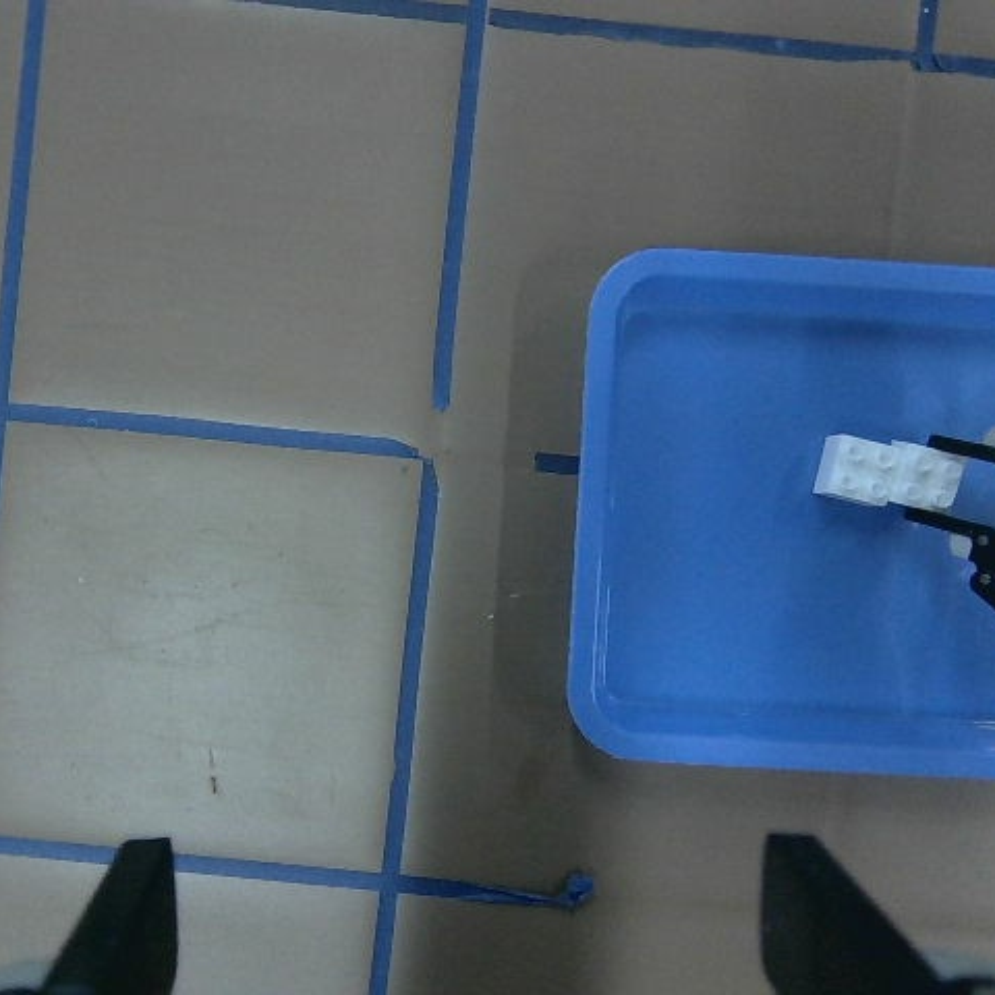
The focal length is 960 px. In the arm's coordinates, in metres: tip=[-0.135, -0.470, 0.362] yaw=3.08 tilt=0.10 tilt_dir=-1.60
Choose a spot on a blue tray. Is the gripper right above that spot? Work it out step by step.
Blue tray: pixel (763, 622)
Spot straight below the gripper: (424, 600)
Error right in the picture ≈ 0.186 m
Error up in the picture ≈ -0.015 m
Picture right, in the arm's axes = (cos(yaw), sin(yaw)) = (cos(3.08), sin(3.08)) = (-0.998, 0.062)
Picture up, in the arm's axes = (-sin(yaw), cos(yaw)) = (-0.062, -0.998)
Move = error right * picture right + error up * picture up = 0.186 * (-0.998, 0.062) + (-0.015) * (-0.062, -0.998) = (-0.185, 0.027) m
Target = tip + move = (-0.135, -0.470) + (-0.185, 0.027) = (-0.320, -0.443) m
Distance to move = sqrt((-0.185)^2 + 0.027^2) = 0.187 m
Lined up (within 0.02 m)? 0.187 >= 0.02, so no
